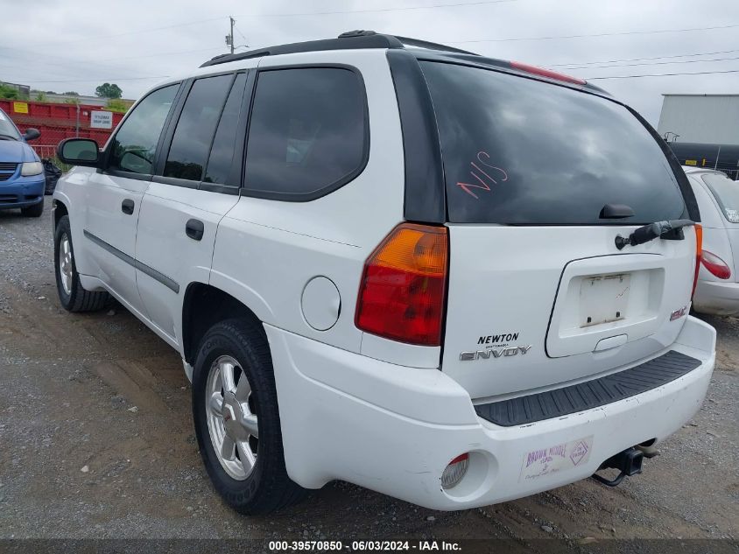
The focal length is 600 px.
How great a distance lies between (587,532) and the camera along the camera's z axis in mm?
2614

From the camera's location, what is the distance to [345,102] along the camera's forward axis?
218cm

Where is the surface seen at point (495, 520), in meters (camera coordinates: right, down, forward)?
(0.55, 1.06, 2.62)

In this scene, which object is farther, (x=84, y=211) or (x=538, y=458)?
(x=84, y=211)

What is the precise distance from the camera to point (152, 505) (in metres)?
2.60

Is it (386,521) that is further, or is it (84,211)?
(84,211)

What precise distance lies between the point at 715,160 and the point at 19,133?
21.4 m

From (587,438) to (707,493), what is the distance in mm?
1478

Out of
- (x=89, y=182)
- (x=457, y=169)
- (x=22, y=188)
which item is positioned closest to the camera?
(x=457, y=169)

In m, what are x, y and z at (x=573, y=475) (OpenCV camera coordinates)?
(0.69, 0.67, 2.04)

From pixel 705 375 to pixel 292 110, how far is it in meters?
2.02

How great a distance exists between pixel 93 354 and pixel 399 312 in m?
3.15

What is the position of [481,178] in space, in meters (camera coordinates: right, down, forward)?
(0.36, -0.32, 1.93)

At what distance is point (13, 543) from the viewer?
2.32 metres

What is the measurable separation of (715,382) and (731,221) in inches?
71.0

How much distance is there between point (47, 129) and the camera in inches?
732

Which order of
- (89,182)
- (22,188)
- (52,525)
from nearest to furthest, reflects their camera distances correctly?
(52,525), (89,182), (22,188)

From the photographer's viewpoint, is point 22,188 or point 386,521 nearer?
point 386,521

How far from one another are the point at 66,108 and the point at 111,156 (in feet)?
58.3

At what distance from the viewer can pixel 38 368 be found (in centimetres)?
393

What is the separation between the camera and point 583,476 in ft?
6.88

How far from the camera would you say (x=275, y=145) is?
2.45 meters

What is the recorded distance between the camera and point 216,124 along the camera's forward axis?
286 cm
